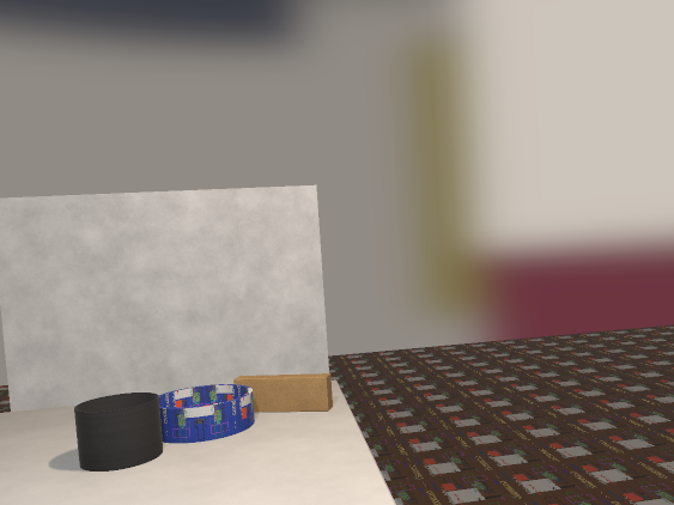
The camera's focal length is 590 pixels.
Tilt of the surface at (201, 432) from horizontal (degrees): 90°
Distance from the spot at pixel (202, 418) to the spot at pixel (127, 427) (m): 0.091 meters
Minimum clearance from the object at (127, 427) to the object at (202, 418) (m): 0.012 meters
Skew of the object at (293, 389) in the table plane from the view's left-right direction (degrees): 14°
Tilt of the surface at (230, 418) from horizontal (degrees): 90°
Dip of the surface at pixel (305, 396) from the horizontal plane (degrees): 90°
